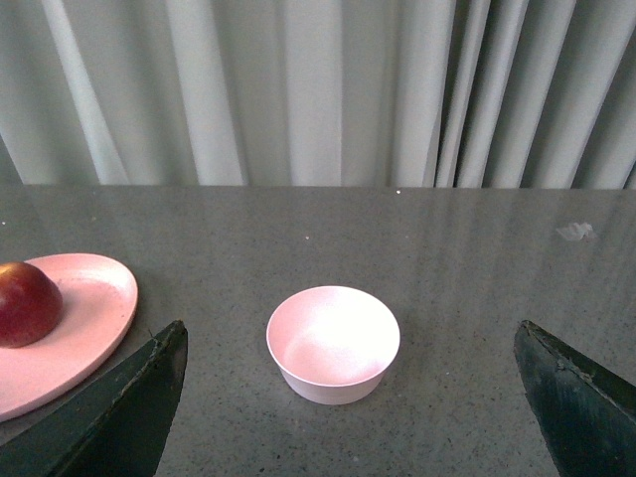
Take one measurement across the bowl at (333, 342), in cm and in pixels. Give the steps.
Physical size ≈ 12.0 cm
Edges: (306, 289), (366, 394)
Apparent size = √((366 - 306)² + (394 - 289)²) = 121 px
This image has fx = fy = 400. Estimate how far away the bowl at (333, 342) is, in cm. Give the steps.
Distance = focal length · physical size / apparent size = 400 · 12.0 / 121 = 39.7 cm
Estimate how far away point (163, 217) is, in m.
0.625
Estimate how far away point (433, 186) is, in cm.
71.6
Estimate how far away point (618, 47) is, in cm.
54.3
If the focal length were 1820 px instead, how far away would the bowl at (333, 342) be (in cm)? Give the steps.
Distance = focal length · physical size / apparent size = 1820 · 12.0 / 121 = 180.5 cm
